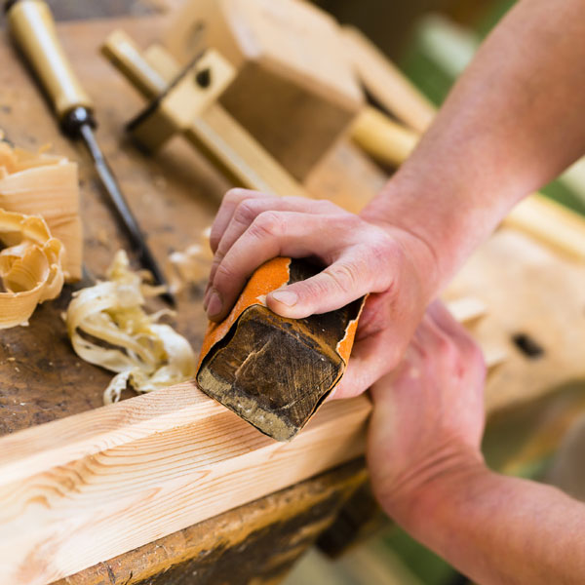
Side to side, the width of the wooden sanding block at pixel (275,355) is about 7 centimetres.
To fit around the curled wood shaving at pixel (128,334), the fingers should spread 6 centimetres.
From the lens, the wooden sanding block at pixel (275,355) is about 52 centimetres away.
